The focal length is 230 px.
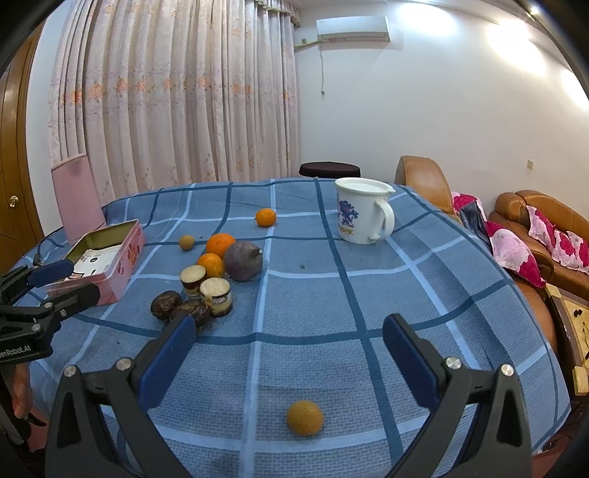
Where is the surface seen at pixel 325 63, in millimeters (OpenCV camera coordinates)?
(437, -2189, 1908)

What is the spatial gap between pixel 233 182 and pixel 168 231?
8.14 inches

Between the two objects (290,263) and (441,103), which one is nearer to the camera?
(290,263)

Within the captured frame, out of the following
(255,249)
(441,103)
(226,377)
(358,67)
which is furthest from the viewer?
(358,67)

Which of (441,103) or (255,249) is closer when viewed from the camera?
(255,249)

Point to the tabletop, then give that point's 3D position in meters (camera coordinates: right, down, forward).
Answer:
[423, 294], at (0.168, 0.052, 0.239)

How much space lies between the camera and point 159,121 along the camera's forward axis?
1069mm

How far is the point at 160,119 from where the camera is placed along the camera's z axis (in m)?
1.064

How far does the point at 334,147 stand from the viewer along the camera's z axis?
2.395 meters

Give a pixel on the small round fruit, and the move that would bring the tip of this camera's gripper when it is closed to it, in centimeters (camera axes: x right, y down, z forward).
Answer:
(305,417), offset (1.1, 7.4, -0.9)

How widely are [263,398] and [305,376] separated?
0.041 meters

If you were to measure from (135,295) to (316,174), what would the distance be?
6.707 feet

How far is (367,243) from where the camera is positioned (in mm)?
365

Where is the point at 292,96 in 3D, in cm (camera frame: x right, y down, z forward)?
(6.0, -175.5, 210.8)

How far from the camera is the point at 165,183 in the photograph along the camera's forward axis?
4.146 feet

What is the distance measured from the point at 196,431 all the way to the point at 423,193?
135.4 cm

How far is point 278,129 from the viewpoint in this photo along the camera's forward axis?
2125 mm

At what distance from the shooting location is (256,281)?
0.924ft

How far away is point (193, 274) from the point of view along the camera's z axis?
0.252 meters
